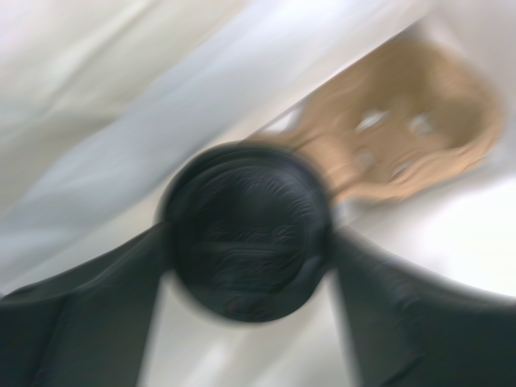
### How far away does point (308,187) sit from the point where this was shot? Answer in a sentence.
The distance between the camera and point (308,187) comes out to 14.1 cm.

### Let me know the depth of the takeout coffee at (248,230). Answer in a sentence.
The takeout coffee at (248,230) appears at a camera distance of 14.3 cm.

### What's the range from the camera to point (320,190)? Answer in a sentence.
Point (320,190) appears at a camera distance of 14.4 cm.

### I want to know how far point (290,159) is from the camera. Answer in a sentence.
Point (290,159) sits 14.1 cm from the camera.

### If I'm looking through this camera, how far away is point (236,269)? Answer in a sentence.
The distance between the camera and point (236,269) comes out to 14.4 cm.

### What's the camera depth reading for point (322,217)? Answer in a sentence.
The distance between the camera and point (322,217) comes out to 14.1 cm.

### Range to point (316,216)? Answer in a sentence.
In this image, the depth of point (316,216) is roughly 14.0 cm.

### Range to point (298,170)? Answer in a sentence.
The distance between the lens and point (298,170) is 14.2 cm.

